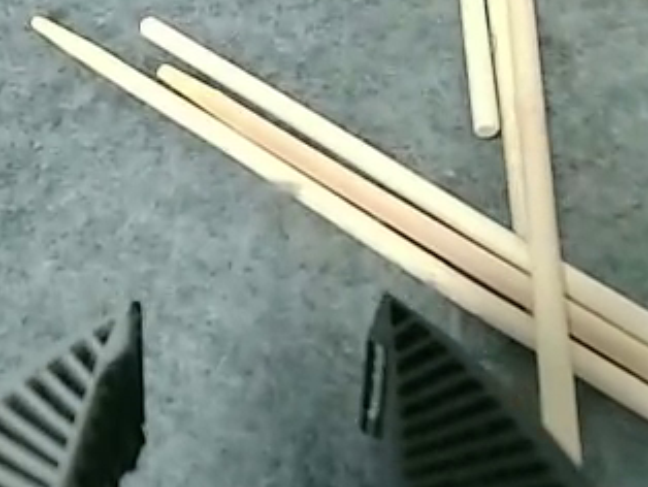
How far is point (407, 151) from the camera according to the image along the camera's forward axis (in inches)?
8.44

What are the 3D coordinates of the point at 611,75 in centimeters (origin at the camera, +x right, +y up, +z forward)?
(6.6, 3.9, 22.2)

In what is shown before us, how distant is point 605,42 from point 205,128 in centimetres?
9.7

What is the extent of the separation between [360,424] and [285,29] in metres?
0.100

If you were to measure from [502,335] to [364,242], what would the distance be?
0.034m

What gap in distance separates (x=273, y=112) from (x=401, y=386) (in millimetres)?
117

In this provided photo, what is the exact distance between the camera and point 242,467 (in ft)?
0.604

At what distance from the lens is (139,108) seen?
221mm

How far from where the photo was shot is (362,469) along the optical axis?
184mm

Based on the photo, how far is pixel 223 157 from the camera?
0.214 metres

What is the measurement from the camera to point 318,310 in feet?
0.649

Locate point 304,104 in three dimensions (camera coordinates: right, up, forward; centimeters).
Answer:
(-0.5, 3.3, 22.0)

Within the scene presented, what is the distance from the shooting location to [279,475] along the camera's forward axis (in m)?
0.184

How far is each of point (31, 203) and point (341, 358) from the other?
80 millimetres

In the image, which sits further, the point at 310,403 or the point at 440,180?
the point at 440,180

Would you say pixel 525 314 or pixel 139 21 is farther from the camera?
pixel 139 21

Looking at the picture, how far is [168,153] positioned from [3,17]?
0.065m

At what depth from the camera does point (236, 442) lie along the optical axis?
18.6cm

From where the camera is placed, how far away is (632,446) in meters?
0.186

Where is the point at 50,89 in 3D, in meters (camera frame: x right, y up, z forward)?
(-0.068, 0.038, 0.225)
